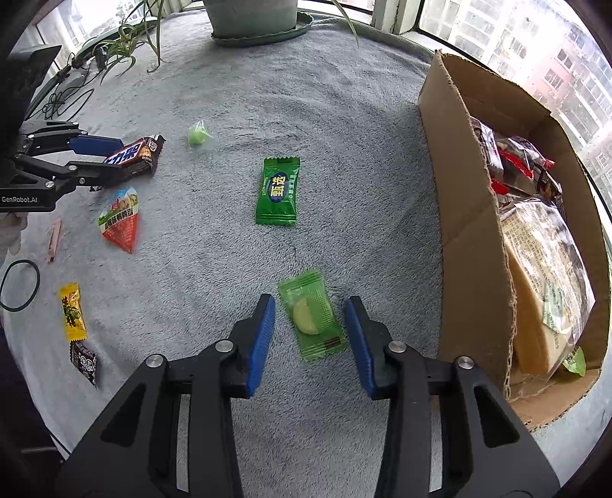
Am I right that the dark green packet seen at [279, 177] is wider than 0.04 metres? Answer yes or no.
no
How much distance separates the camera from the dark green packet seen at [279, 177]?
about 0.145 metres
